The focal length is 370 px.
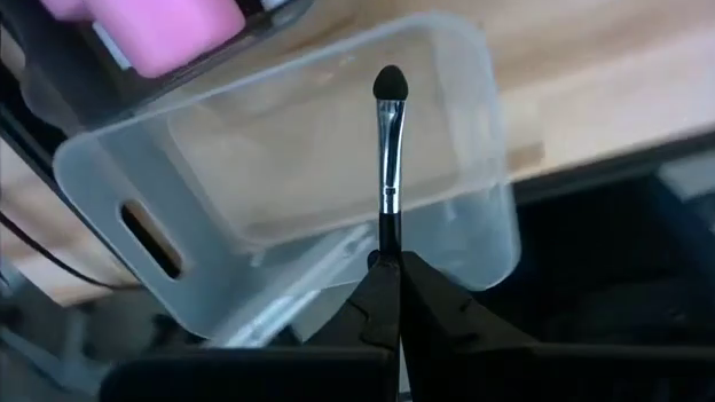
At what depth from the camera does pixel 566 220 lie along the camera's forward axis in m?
0.258

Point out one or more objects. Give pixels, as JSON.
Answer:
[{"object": "thin dark brush", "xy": [387, 154]}, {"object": "clear plastic bin", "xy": [141, 165]}]

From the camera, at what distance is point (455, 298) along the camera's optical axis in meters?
0.075

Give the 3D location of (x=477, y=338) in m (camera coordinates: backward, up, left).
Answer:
(-0.059, -0.022, -0.019)

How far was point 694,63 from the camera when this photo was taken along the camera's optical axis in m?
0.199

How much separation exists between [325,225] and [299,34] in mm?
132

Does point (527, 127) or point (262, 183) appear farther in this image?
point (262, 183)

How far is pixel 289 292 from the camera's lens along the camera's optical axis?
24.2cm

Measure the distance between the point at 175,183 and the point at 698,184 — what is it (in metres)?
0.346

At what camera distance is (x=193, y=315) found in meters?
0.226

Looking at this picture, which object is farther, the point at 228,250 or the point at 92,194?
the point at 228,250

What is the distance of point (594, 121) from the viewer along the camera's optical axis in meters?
0.221

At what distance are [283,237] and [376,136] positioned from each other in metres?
0.108

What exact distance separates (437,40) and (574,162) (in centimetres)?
12.0

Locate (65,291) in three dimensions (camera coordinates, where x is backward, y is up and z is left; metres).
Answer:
(-0.327, -0.080, 0.258)

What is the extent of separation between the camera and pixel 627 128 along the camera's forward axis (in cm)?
22.1

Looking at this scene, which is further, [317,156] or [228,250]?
[228,250]

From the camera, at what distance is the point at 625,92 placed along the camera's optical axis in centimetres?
21.0
